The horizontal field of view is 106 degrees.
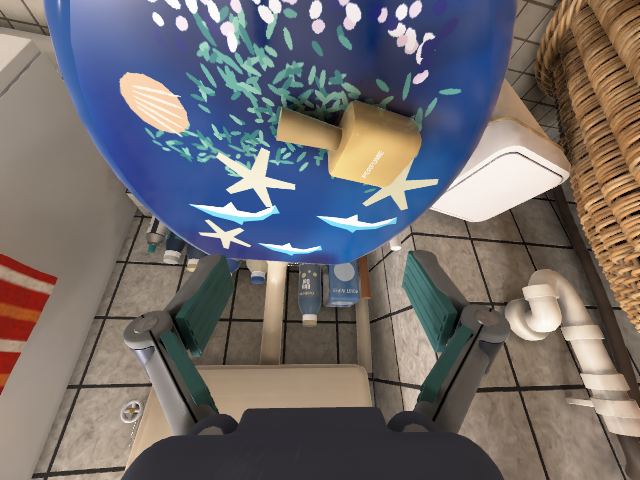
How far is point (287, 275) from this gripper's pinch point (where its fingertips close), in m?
0.64

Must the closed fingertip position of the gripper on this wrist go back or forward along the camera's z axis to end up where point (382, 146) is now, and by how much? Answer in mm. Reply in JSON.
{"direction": "forward", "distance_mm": 30}

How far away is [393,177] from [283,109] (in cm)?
9.6

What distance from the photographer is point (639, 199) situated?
31.3 cm

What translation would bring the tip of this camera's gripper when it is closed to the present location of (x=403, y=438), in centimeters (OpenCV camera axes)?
(1.8, 2.2, -8.8)

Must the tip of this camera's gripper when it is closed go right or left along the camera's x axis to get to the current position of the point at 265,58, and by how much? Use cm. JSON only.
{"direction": "left", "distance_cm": 3.1}

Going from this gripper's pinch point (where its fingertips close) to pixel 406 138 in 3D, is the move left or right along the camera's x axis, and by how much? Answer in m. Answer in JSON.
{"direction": "right", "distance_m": 0.060}

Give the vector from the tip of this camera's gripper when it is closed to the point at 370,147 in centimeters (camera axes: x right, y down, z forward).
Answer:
(3.6, -8.0, 3.0)

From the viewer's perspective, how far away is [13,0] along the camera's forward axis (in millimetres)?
449

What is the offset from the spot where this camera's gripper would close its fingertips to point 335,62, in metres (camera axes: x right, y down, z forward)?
(0.011, -0.124, 0.011)

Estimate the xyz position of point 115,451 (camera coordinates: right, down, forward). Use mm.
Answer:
(-438, 453, 519)

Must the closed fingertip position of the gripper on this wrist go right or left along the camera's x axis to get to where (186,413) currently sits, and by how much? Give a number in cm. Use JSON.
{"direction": "left", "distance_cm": 3.6}

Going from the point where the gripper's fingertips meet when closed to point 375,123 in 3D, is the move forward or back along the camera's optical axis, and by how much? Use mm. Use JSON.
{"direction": "forward", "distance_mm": 24}

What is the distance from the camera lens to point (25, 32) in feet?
1.60

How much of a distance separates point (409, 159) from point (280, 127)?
0.307 feet

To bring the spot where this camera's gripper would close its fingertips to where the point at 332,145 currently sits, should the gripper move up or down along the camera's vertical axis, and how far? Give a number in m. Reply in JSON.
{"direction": "up", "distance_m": 0.085}

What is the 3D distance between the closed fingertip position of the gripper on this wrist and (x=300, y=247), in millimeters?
252

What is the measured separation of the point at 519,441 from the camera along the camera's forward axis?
399mm

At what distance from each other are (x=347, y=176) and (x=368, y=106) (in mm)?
50

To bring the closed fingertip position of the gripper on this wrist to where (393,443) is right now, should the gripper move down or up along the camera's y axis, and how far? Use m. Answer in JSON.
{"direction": "down", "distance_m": 0.022}
